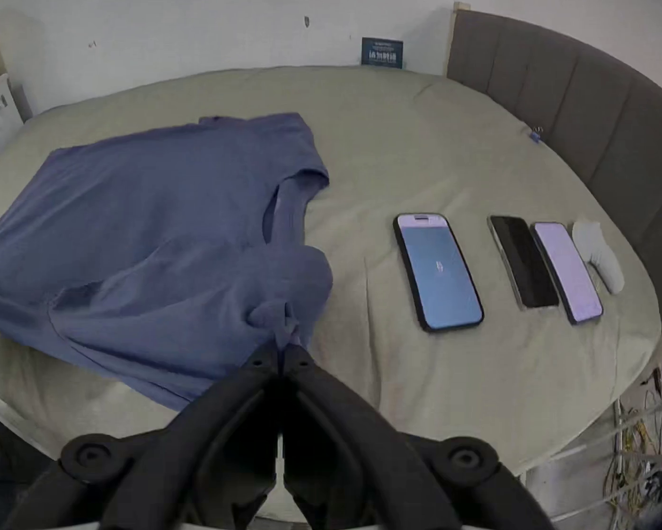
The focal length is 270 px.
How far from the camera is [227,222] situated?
0.281m

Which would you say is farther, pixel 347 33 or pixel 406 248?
pixel 347 33

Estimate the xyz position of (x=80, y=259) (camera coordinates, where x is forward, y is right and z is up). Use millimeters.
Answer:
(220, -289, -4)

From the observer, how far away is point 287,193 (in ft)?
1.033

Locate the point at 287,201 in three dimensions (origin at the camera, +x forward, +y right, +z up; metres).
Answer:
(0.308, -0.050, 0.075)

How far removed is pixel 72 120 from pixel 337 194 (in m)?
0.986

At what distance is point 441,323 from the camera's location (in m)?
0.244

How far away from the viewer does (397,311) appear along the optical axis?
254 millimetres

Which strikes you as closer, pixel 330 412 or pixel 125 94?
pixel 330 412

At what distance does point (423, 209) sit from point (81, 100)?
1552mm

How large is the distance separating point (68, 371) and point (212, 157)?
13.48 inches

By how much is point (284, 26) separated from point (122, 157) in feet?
2.781

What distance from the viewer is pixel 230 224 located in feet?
0.920

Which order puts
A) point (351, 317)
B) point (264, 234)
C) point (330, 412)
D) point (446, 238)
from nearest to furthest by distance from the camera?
point (330, 412)
point (351, 317)
point (264, 234)
point (446, 238)

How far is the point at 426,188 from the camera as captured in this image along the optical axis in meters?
0.363

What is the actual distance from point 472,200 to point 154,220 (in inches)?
16.82

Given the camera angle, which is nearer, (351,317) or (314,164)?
(351,317)

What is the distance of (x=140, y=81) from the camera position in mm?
773

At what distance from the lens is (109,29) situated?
0.534 metres

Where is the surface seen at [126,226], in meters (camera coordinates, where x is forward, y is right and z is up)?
(0.258, -0.246, 0.041)

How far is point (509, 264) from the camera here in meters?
0.294

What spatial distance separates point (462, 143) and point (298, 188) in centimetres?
34.7

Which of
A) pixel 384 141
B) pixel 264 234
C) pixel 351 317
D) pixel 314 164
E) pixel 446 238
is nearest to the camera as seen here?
pixel 351 317
